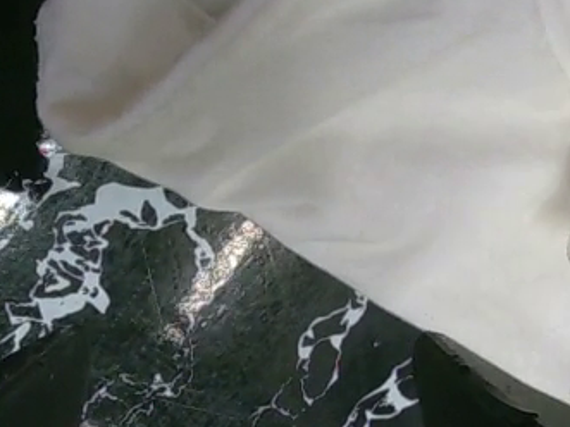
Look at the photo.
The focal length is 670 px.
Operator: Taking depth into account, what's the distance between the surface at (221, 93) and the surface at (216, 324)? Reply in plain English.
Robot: 90 mm or so.
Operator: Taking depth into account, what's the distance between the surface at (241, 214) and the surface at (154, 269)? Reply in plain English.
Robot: 33 mm or so.
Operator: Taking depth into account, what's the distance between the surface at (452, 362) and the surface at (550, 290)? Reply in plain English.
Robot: 130 mm or so.
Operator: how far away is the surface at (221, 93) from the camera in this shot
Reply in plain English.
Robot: Close to 147 mm.
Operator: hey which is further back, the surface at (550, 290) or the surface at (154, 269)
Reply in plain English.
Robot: It's the surface at (550, 290).
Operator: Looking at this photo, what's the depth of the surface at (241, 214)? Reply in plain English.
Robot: 181 mm, roughly.
